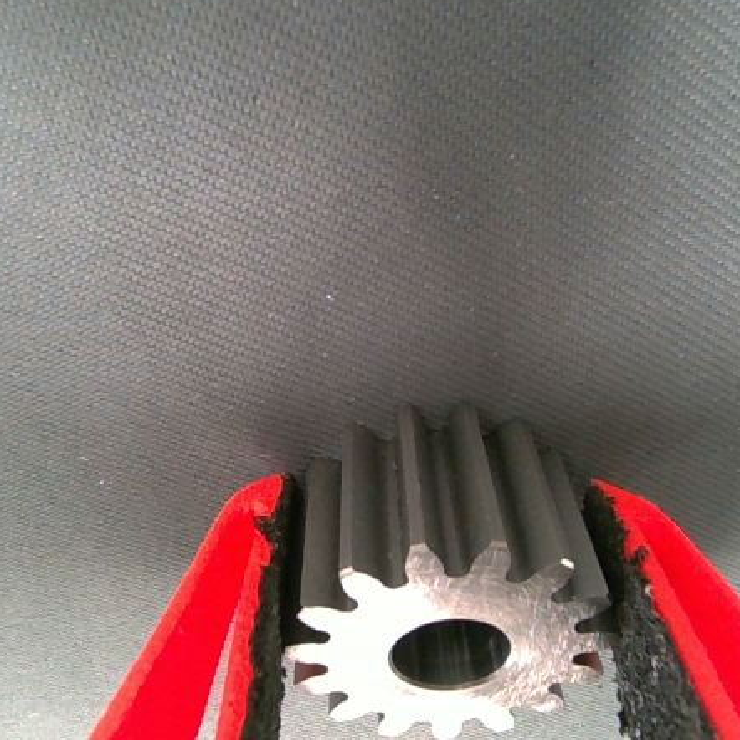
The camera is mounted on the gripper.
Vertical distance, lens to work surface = 7cm
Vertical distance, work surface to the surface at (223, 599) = 3cm
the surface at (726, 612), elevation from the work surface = 3cm
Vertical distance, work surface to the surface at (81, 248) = 0cm
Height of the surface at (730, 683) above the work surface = 4cm
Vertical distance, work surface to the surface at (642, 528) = 2cm
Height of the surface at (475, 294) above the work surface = 0cm
